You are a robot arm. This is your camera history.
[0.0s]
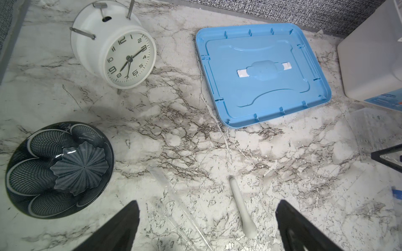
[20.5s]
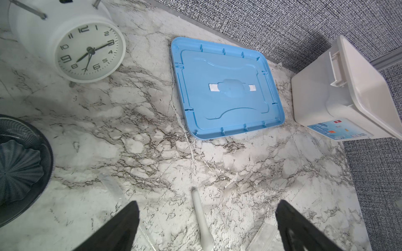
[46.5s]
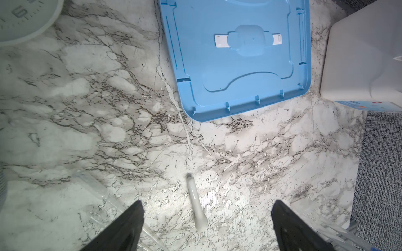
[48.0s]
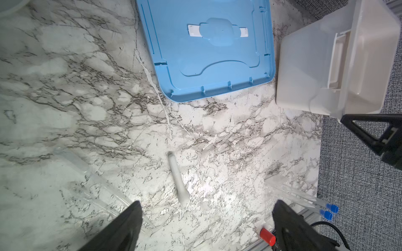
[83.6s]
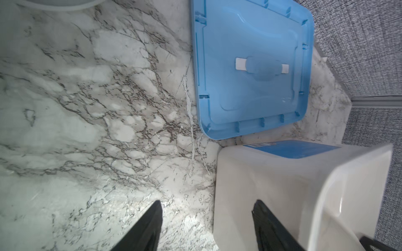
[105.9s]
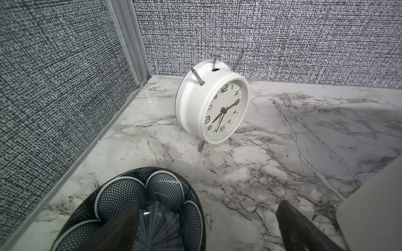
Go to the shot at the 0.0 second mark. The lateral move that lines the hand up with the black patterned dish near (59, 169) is 219 millimeters left.
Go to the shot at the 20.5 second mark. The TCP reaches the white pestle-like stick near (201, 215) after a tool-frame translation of 8 millimeters left, 167 millimeters down and 107 millimeters forward.
